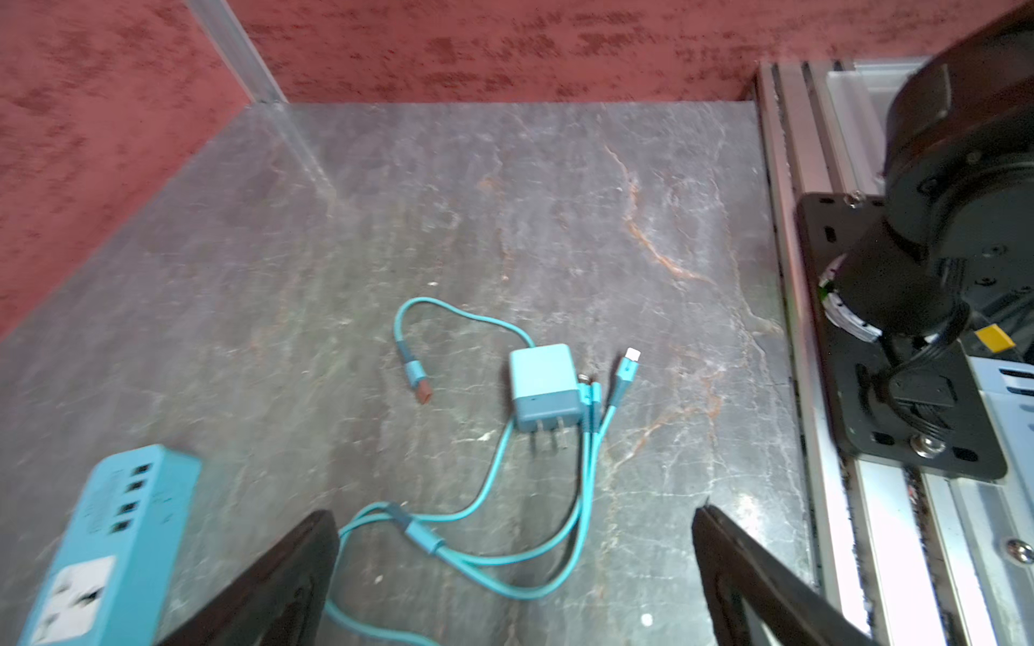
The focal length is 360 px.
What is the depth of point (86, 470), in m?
0.278
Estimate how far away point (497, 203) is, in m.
0.365
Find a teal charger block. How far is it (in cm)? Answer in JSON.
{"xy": [543, 380], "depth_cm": 23.0}
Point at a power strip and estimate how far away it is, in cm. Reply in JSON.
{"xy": [105, 584], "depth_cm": 20.4}
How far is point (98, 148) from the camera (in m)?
0.436
